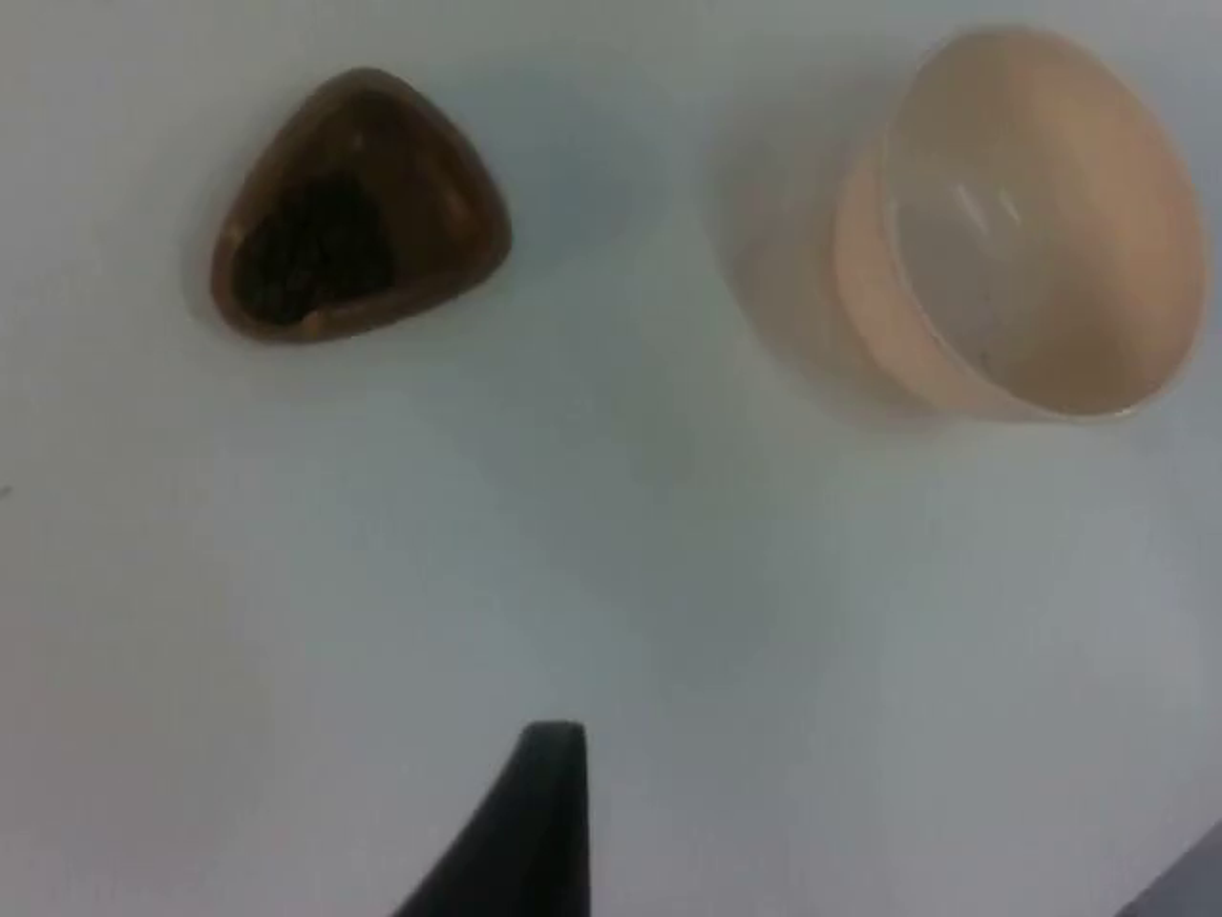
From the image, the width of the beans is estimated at 4.9 cm.
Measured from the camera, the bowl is 48.1 cm away.
